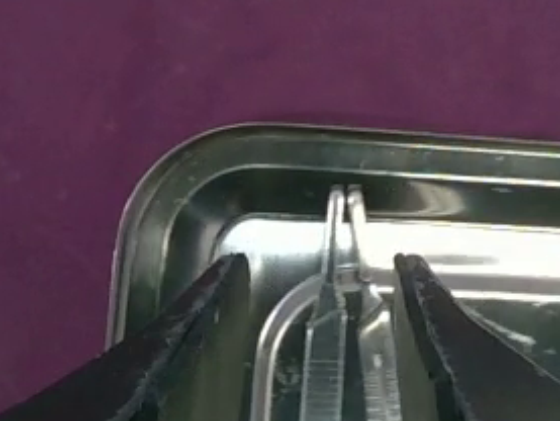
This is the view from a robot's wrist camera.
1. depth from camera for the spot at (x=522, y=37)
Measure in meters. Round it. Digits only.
0.21
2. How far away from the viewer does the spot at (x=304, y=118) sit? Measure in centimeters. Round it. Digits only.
21
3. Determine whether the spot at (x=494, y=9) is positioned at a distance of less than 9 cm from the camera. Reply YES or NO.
NO
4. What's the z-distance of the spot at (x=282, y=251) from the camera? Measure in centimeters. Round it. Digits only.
21
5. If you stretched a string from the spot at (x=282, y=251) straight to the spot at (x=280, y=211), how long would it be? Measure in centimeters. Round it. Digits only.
1
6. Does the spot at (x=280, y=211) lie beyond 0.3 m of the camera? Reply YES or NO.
NO
